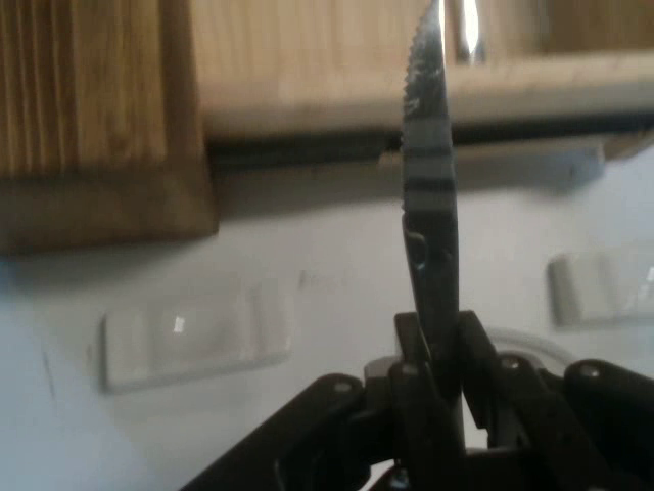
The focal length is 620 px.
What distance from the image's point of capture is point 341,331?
368 millimetres

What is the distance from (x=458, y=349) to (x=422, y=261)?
2.5 centimetres

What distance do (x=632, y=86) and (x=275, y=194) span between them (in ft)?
0.68

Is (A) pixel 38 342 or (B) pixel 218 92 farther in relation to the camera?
(A) pixel 38 342

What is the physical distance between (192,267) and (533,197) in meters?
0.22

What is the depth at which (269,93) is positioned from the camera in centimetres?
28.6

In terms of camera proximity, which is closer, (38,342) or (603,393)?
(603,393)

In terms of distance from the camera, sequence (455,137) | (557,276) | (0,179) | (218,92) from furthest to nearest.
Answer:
(557,276), (455,137), (218,92), (0,179)

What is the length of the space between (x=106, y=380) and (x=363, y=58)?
0.25m

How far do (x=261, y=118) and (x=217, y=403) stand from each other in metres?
0.16

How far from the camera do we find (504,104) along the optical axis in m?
0.33

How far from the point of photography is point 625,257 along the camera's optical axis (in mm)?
397

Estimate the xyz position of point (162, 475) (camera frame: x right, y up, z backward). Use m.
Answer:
(-0.088, -0.124, -0.335)

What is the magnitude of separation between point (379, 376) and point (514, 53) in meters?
0.34

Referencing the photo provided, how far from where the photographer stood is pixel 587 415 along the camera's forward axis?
0.434ft

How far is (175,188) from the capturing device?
27.6 centimetres

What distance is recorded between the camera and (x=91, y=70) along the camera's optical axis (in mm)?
248

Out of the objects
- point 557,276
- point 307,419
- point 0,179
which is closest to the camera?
point 307,419

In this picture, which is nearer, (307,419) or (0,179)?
(307,419)

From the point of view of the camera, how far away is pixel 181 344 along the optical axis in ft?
1.10

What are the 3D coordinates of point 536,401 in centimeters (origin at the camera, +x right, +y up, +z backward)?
(3.8, -2.9, -11.4)

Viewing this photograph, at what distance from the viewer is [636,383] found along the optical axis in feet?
0.42

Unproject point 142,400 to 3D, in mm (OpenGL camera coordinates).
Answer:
(-102, -86, -343)
